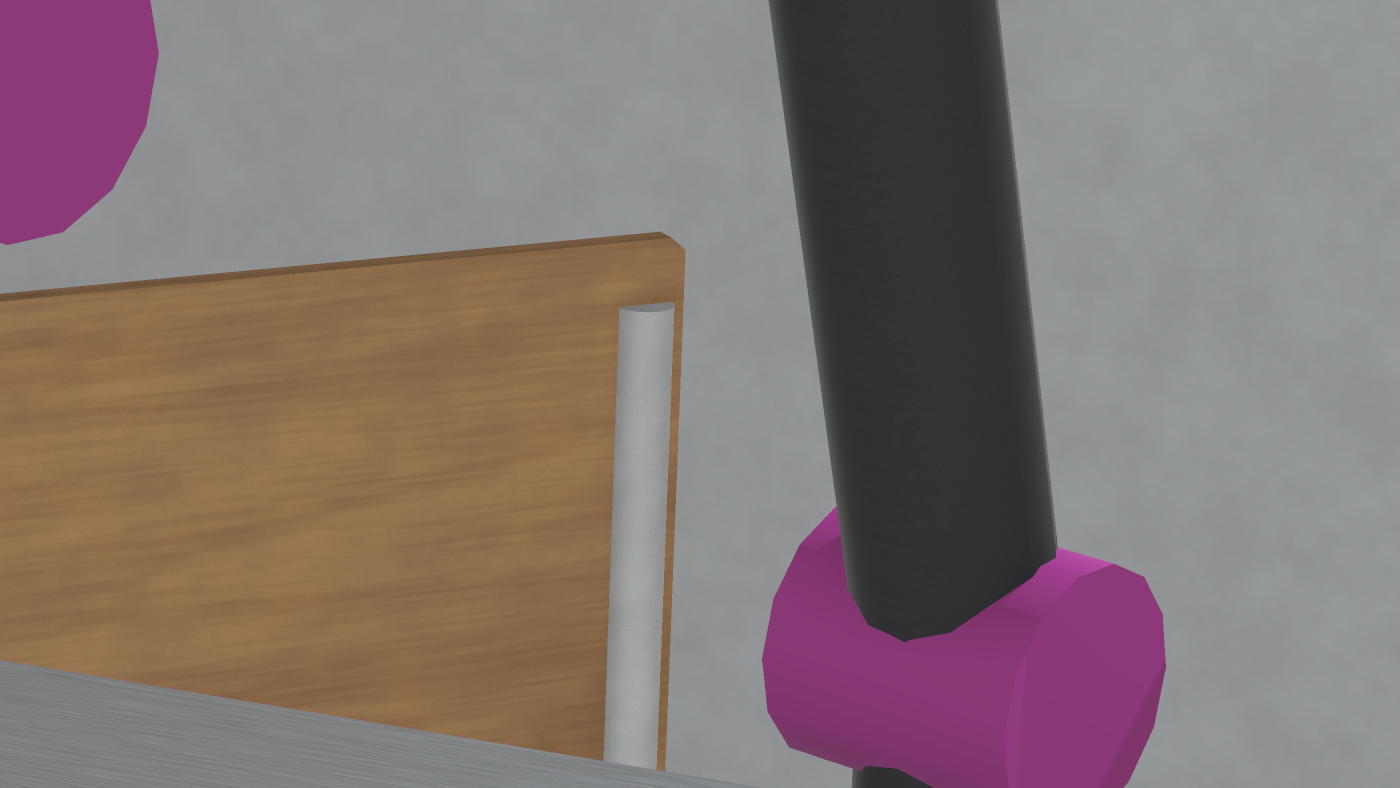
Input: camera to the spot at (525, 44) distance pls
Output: 3.61 metres
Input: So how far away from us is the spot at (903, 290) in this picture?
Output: 1.00 metres
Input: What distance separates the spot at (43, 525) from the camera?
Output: 2.19 metres
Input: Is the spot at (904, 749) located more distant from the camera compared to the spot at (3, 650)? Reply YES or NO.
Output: NO
